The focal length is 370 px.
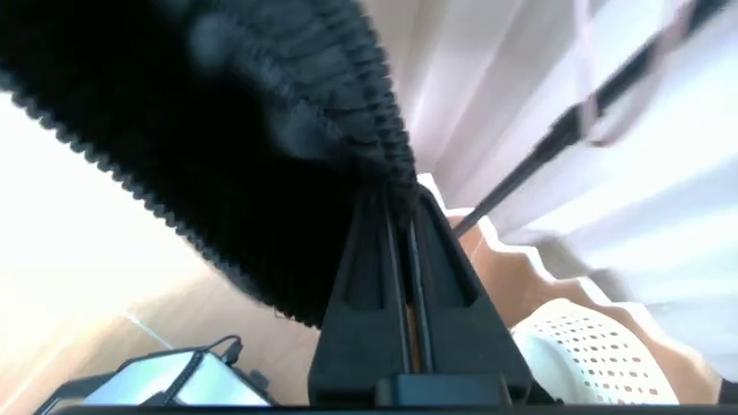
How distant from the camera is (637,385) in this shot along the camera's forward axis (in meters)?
0.88

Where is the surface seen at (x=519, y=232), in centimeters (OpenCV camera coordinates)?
(43.8, 7.4, 109.5)

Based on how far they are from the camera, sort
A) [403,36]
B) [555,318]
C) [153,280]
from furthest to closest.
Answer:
[153,280] → [555,318] → [403,36]

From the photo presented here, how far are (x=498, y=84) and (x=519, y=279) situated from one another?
0.70m

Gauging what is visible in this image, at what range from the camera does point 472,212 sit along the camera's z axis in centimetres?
65.6

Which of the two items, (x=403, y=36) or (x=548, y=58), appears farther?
(x=403, y=36)

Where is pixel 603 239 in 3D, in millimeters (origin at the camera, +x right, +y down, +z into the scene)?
(583, 80, 932)

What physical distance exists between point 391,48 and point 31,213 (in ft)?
3.76

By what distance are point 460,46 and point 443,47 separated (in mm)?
32

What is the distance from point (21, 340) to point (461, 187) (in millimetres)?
1253

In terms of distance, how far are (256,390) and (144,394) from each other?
22.4 centimetres

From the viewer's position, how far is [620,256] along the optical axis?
916 mm

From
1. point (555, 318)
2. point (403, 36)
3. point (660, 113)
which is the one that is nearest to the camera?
point (660, 113)

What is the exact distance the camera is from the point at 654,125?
615 mm

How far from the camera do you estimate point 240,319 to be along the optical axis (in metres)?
1.07

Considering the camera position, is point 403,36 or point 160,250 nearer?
point 403,36

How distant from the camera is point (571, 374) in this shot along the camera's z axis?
42.07 inches

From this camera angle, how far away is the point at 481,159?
0.93 m

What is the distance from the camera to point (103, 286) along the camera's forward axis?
1054mm

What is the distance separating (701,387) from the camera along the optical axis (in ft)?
3.78

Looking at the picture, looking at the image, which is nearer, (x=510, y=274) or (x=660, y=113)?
(x=660, y=113)

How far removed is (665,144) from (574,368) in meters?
0.72

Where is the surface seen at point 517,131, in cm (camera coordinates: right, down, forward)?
(30.6, -15.5, 77.8)
